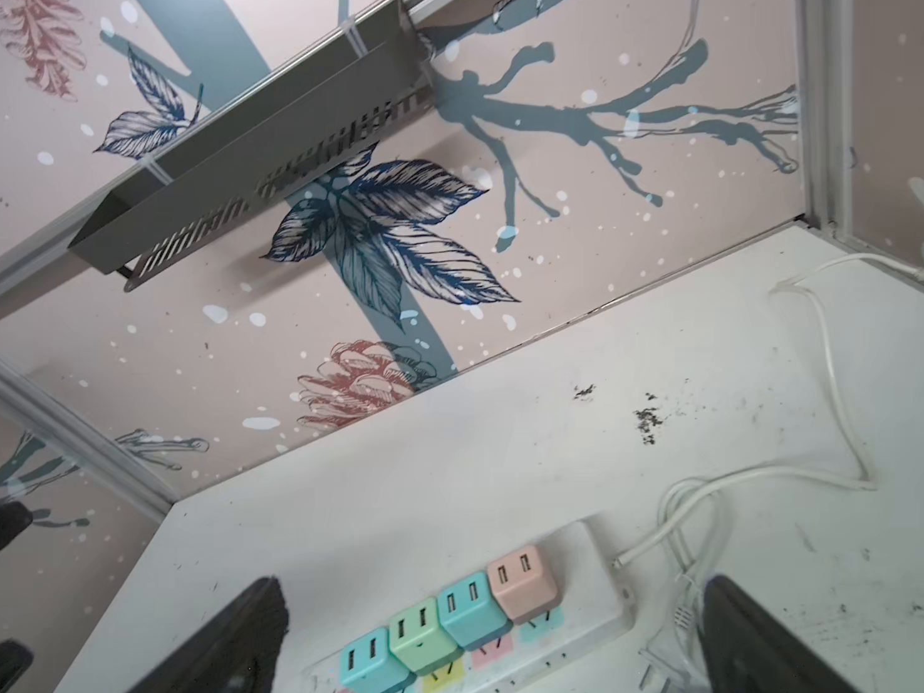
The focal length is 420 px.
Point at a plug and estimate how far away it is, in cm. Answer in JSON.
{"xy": [525, 590], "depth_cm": 29.8}
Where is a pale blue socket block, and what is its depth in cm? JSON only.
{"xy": [371, 668], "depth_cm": 30.1}
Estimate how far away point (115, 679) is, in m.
0.517
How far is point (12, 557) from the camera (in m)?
0.618
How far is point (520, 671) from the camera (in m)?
0.303
